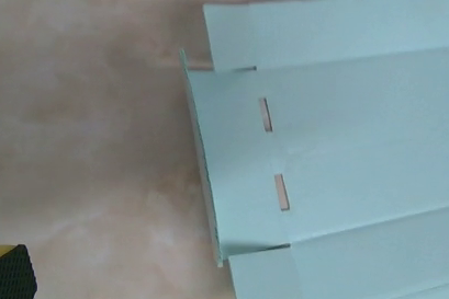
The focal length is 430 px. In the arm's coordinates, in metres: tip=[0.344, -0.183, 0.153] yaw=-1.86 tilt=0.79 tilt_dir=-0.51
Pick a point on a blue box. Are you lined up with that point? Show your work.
Blue box: pixel (380, 142)
Going straight down, the gripper lands at: (185, 259)
Error right in the picture ≈ 0.113 m
Error up in the picture ≈ 0.067 m
Picture right, in the arm's axes = (cos(yaw), sin(yaw)) = (cos(-1.86), sin(-1.86)) = (-0.285, -0.958)
Picture up, in the arm's axes = (-sin(yaw), cos(yaw)) = (0.958, -0.285)
Move = error right · picture right + error up · picture up = 0.113 · (-0.285, -0.958) + 0.067 · (0.958, -0.285) = (0.032, -0.127) m
Goal = tip + move = (0.344, -0.183) + (0.032, -0.127) = (0.376, -0.310) m
Distance to move = √(0.032² + (-0.127)²) = 0.131 m
Lined up (within 0.02 m)? 0.131 ≥ 0.02, so no
